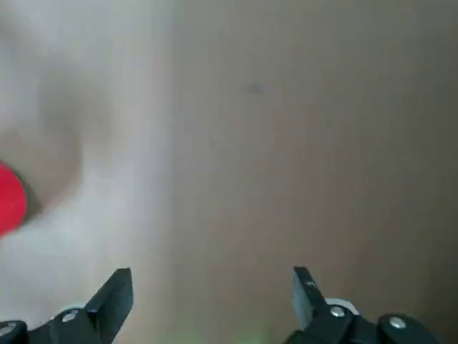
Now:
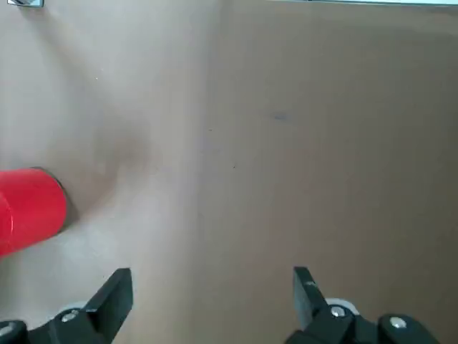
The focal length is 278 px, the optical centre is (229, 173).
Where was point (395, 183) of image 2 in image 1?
[371, 158]
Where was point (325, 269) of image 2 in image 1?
[304, 247]
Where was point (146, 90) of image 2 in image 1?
[107, 66]
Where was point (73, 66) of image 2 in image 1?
[16, 37]
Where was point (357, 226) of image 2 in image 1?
[335, 202]
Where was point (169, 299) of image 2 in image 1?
[148, 287]
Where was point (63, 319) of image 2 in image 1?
on the gripper
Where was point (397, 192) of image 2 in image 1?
[373, 167]
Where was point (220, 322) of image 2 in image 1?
[202, 305]
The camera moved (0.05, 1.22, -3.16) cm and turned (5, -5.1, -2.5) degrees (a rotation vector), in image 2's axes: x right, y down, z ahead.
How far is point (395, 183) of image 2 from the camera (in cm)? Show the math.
Match in image 1: (371, 158)
Lens distortion: small
Without the rotation = (371, 158) rotated by (-5, 5.1, 2.5) degrees = (404, 189)
Shift in x = 404 - 395 = 9 px, too small to triangulate
Depth by eye ≈ 63.2 cm
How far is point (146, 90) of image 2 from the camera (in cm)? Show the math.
Match in image 1: (107, 66)
Lens distortion: small
Without the rotation = (107, 66) rotated by (-5, 5.1, 2.5) degrees = (142, 92)
Shift in x = 142 - 146 = -4 px, too small to triangulate
Depth by eye ≈ 65.2 cm
